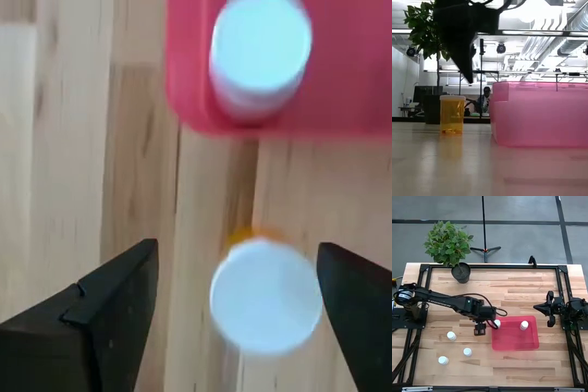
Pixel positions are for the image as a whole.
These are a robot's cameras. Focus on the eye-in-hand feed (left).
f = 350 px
(1) For the fingertips to meet the cap seen at (266, 296), what sideways, vertical and forward/back shift is required? (in cm) Say it as you would aloud.
Solution: One centimetre right, then three centimetres down, then three centimetres forward
